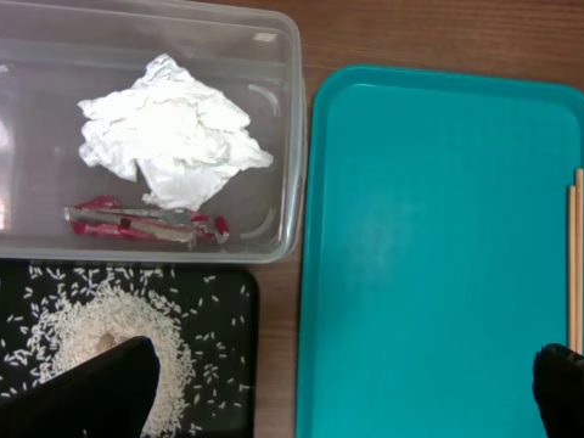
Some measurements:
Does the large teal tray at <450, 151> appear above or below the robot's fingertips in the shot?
In the shot, the large teal tray at <450, 151> is above the robot's fingertips.

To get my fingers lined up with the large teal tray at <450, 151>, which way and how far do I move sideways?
Roughly 10.5 cm to the right.

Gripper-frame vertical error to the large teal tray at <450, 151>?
Move 4.3 cm down.

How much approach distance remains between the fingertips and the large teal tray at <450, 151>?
32.5 cm.

